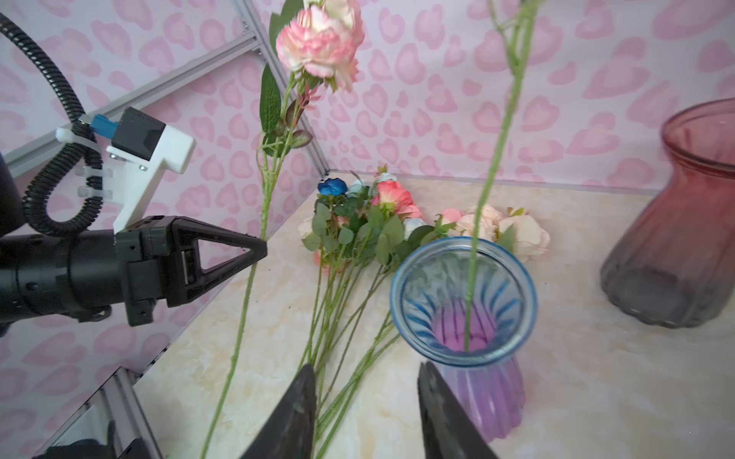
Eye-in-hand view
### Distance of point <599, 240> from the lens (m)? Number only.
0.403

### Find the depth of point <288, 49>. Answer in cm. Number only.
21.7

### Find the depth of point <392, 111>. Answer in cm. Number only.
63.5

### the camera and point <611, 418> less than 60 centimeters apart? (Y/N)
Y

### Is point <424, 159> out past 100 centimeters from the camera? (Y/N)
N

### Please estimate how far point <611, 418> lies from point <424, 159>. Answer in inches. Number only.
21.7

